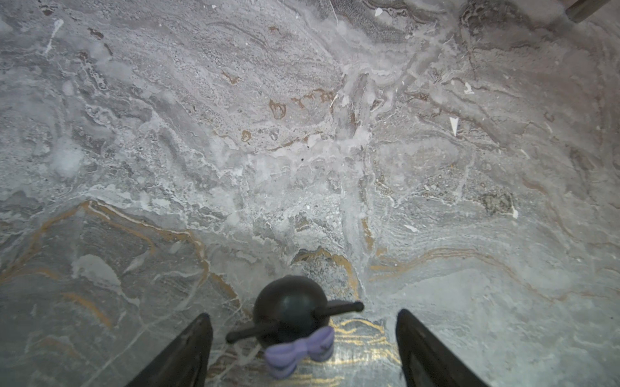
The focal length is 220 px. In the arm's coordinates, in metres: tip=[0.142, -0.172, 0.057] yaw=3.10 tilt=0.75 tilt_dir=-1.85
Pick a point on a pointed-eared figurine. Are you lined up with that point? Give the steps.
Pointed-eared figurine: at (288, 306)
Going straight down, the gripper lands at: (300, 315)
Offset right in the picture ≈ -0.006 m
Offset up in the picture ≈ 0.005 m
Picture right, in the arm's axes = (cos(yaw), sin(yaw)) = (cos(3.10), sin(3.10)) = (-0.999, 0.042)
Picture up, in the arm's axes = (-sin(yaw), cos(yaw)) = (-0.042, -0.999)
Move = offset right × picture right + offset up × picture up = -0.006 × (-0.999, 0.042) + 0.005 × (-0.042, -0.999) = (0.006, -0.005) m
Target = tip + move = (0.142, -0.172) + (0.006, -0.005) = (0.148, -0.177) m
Distance to move = √(0.006² + (-0.005)²) = 0.008 m
Lined up (within 0.02 m)? 0.008 < 0.02, so yes
